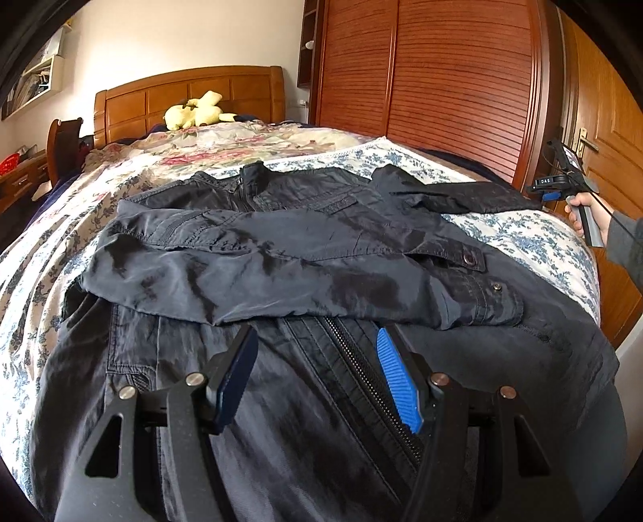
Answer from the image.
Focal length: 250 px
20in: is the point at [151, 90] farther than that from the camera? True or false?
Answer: true
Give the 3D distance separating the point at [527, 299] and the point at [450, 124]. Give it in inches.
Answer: 33.5
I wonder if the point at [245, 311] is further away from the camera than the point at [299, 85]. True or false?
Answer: false
